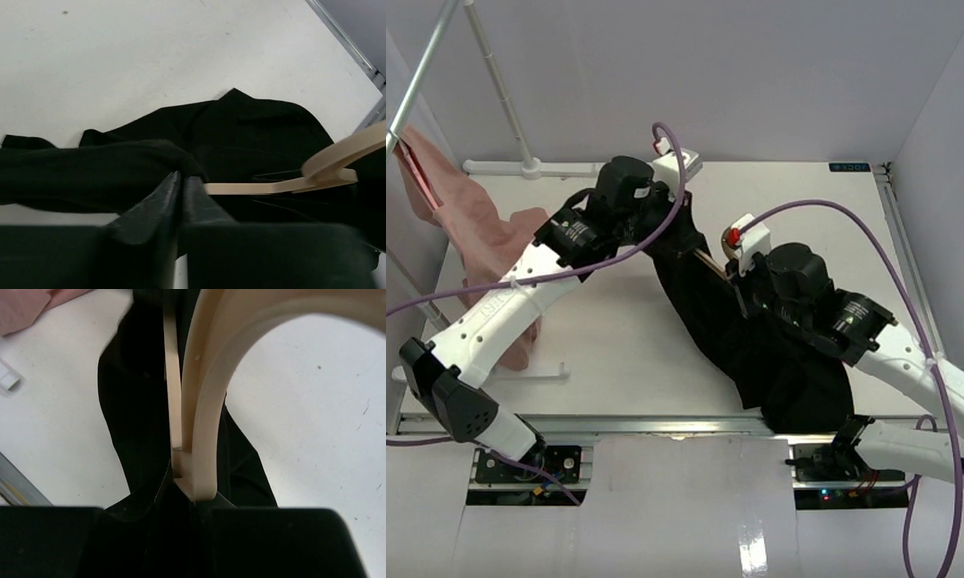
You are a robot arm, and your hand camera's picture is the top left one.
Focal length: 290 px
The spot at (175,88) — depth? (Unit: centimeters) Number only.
47.4

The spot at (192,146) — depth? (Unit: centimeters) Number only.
45.6

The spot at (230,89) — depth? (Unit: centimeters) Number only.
50.2

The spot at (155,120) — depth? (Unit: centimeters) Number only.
44.9

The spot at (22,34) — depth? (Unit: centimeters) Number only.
42.0

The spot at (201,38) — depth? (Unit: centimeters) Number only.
50.2

